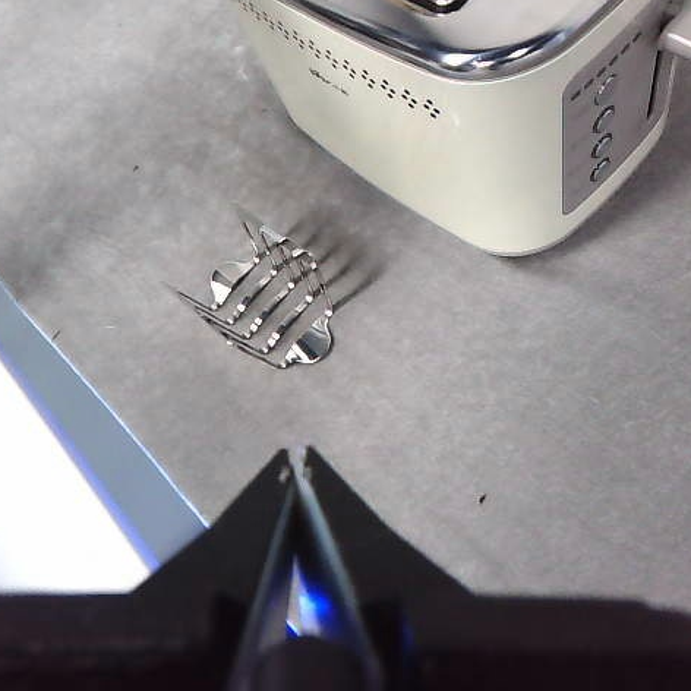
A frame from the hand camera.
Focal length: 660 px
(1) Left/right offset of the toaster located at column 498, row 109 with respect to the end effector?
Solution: Around 8.6 centimeters right.
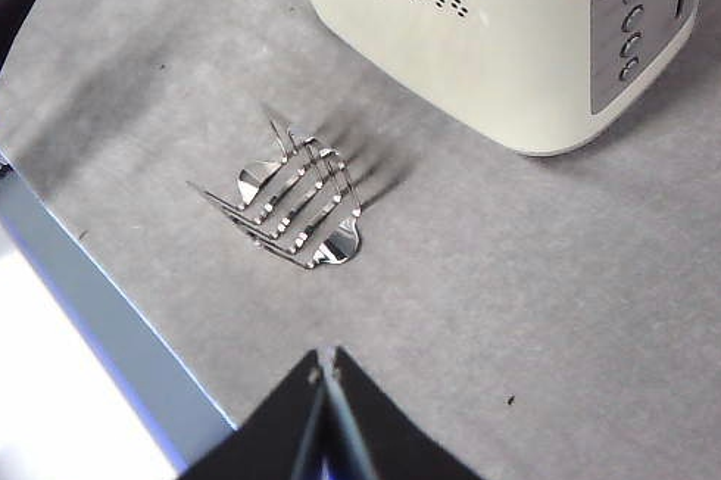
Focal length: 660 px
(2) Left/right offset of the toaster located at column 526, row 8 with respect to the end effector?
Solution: Around 8.5 centimeters right.
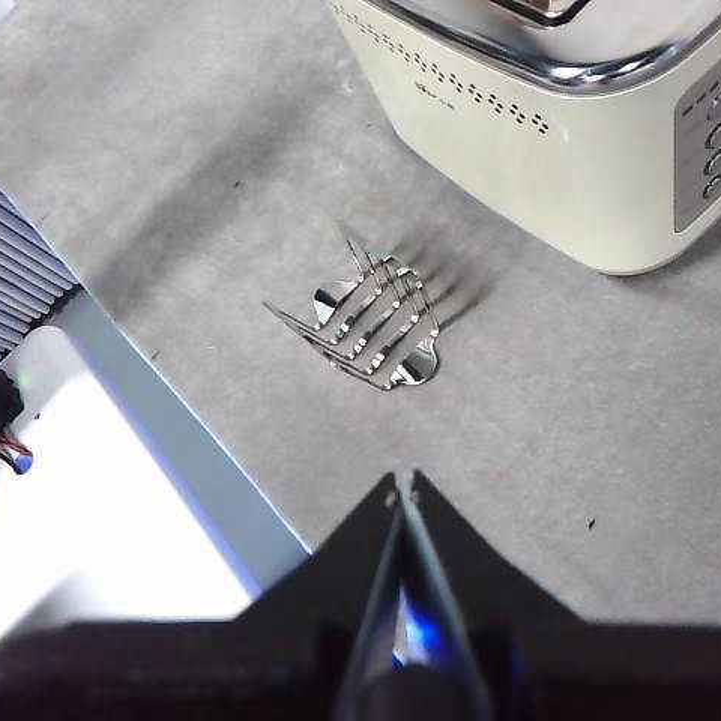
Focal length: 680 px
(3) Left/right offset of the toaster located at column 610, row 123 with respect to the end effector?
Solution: Around 8.6 centimeters right.
